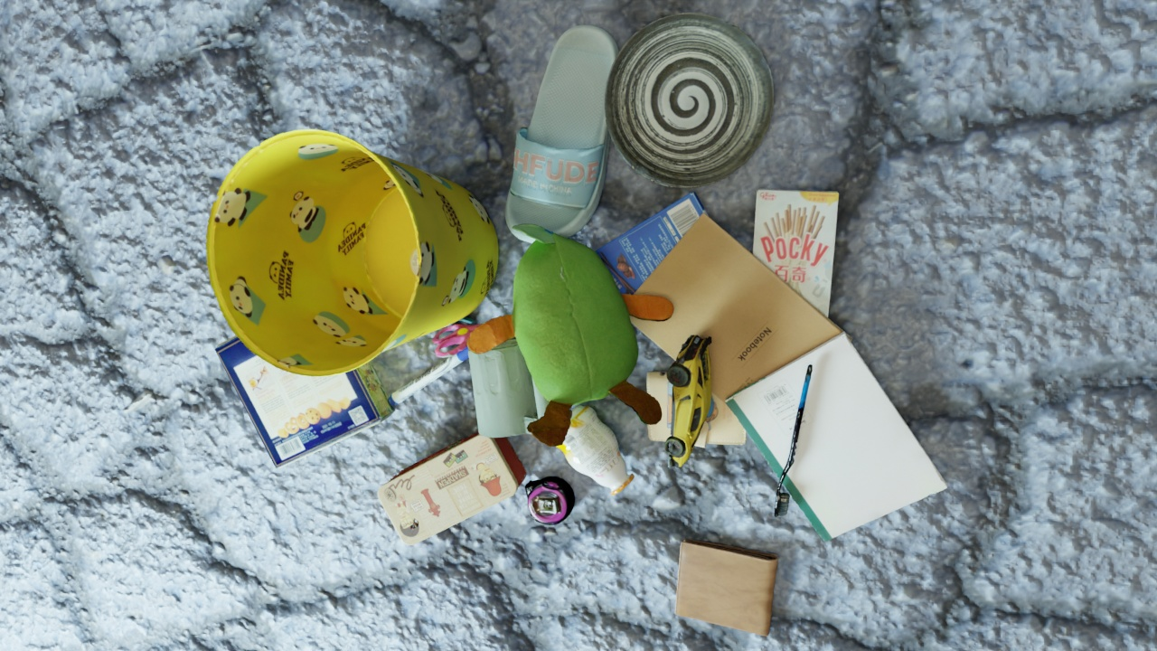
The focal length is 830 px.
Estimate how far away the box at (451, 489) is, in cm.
103.7
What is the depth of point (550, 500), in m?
1.00
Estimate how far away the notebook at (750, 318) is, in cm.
90.7
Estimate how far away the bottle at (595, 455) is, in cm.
97.7
